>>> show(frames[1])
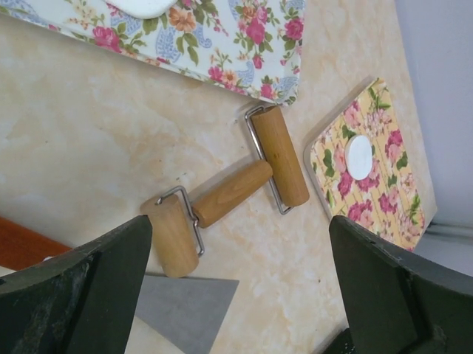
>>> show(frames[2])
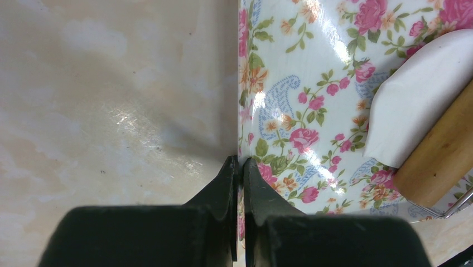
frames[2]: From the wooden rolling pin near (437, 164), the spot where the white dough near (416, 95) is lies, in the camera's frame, 2 cm left, 4 cm up and 1 cm back.
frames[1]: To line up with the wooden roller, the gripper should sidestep right.
